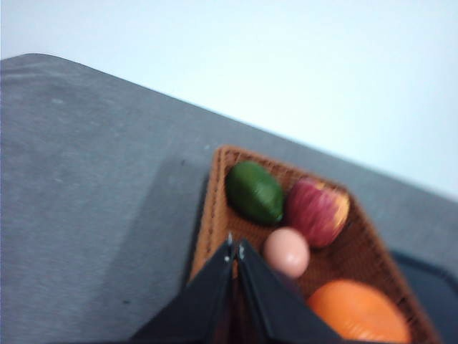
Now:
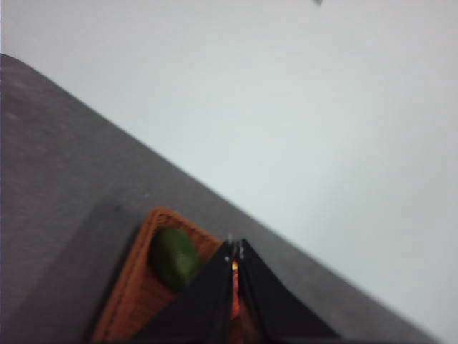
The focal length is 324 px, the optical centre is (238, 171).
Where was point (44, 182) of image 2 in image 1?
[105, 151]
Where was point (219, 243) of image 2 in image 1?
[295, 170]
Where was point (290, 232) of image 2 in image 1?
[366, 155]
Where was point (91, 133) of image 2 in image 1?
[137, 103]
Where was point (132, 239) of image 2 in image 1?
[205, 186]
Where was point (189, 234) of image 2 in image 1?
[262, 168]
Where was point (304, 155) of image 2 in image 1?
[363, 63]
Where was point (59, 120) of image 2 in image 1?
[103, 97]
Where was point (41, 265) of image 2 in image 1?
[124, 222]
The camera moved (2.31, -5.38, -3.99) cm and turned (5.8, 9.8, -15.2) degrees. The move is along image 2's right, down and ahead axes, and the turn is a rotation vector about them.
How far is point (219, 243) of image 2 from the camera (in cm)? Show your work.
Match in image 1: (295, 170)
Lens distortion: small
With the camera's turn undone = (295, 170) rotated by (-5.8, -9.8, 15.2) degrees = (234, 210)
Parallax in y = 210 - 243 = -33 px
Pixels from centre = 210 - 171 = 39 px
Depth = (focal length × move down - pixels from centre × move ahead) / parallax = (324 × (-5.38) - 39 × (-3.99)) / (-33) = (-1743.12 - (-155.61)) / (-33) = -1587.51 / (-33) = 48.1 cm
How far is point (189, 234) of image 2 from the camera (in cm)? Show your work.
Match in image 1: (262, 168)
Lens distortion: small
With the camera's turn undone = (262, 168) rotated by (-5.8, -9.8, 15.2) degrees = (203, 200)
Parallax in y = 200 - 234 = -34 px
Pixels from centre = 200 - 171 = 29 px
Depth = (focal length × move down - pixels from centre × move ahead) / parallax = (324 × (-5.38) - 29 × (-3.99)) / (-34) = (-1743.12 - (-115.71)) / (-34) = -1627.41 / (-34) = 47.9 cm
